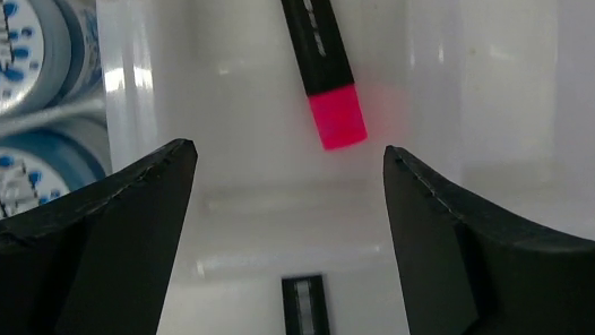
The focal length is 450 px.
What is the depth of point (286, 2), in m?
0.236
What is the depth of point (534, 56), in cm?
26.5
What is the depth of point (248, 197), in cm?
25.8
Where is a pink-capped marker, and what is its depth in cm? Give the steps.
Pixel: (322, 62)
Endpoints: (296, 59), (343, 46)
Size in the image = sqrt((343 - 296)^2 + (59 - 46)^2) = 49 px
Physical size ≈ 2.6 cm
Depth = focal length * physical size / size in the image = 450 * 2.6 / 49 = 23.9 cm
